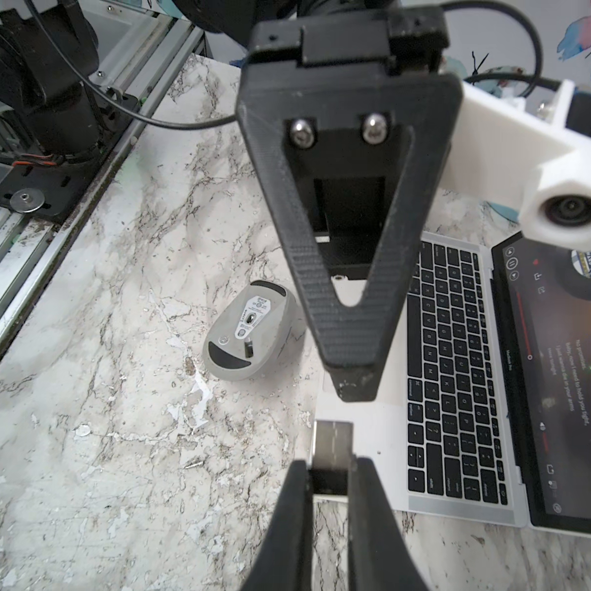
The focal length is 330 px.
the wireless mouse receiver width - 6.6 cm
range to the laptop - 29.9 cm
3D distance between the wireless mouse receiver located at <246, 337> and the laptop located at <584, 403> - 30.9 cm
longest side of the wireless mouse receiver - 9.8 cm
